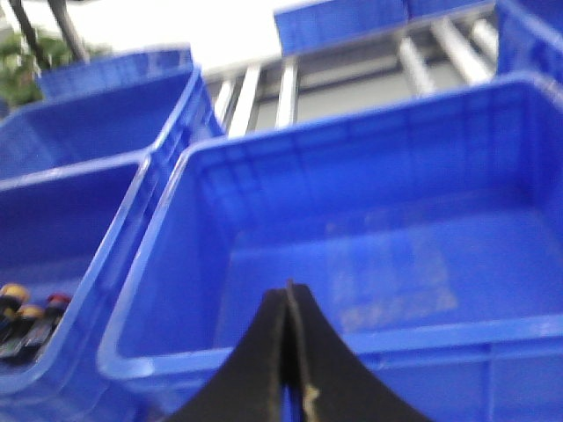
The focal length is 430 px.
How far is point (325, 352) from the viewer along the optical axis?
0.08 metres

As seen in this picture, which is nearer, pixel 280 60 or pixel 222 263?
pixel 222 263

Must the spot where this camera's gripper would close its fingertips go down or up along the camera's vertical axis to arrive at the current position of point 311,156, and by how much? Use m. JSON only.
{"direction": "up", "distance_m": 0.090}

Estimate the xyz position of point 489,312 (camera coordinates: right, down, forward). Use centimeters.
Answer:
(21.9, 11.6, 45.4)

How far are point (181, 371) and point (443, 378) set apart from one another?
183mm

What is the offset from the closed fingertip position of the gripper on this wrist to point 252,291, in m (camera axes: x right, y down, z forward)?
(-0.038, 0.085, 0.444)

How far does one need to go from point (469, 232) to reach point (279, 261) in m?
0.24

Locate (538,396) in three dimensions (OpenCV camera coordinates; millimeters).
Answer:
(185, 140, 311)

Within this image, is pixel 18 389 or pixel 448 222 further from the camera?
pixel 448 222

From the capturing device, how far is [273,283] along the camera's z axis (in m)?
0.56

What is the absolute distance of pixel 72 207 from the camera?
0.64m

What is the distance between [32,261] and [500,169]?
72.3 cm

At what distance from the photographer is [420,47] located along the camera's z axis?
1.12m

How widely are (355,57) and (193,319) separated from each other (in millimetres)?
904

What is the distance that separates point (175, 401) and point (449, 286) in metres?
0.32

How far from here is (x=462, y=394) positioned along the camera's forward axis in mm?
315

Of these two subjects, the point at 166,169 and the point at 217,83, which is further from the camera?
the point at 217,83

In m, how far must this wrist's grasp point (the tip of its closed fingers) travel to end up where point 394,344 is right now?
0.19

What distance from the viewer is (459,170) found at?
558 mm

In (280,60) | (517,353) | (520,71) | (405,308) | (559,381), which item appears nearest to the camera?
(517,353)

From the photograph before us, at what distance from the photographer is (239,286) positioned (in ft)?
1.88

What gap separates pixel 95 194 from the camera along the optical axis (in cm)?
61.9

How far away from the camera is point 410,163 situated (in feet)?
1.82

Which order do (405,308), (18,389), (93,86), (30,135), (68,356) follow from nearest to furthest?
(18,389), (68,356), (405,308), (30,135), (93,86)

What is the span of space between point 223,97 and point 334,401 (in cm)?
114.3

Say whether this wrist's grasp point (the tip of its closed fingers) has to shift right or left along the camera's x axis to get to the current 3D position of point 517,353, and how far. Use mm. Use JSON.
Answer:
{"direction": "right", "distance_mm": 146}

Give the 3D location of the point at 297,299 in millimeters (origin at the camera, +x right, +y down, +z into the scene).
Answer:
(5, 24, 104)
